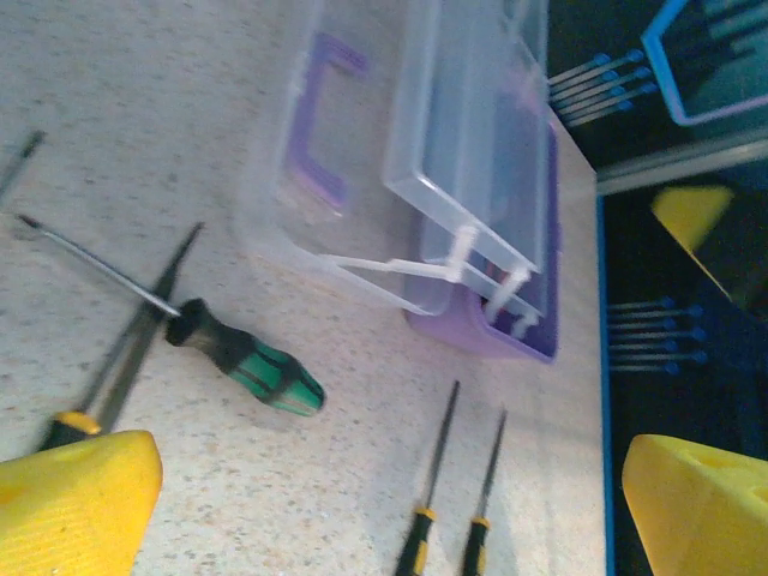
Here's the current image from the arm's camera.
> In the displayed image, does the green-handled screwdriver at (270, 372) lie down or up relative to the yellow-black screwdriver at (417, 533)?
up
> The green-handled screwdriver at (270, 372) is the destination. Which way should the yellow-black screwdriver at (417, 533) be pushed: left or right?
left
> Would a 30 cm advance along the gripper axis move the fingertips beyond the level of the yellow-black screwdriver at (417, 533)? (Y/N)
Y
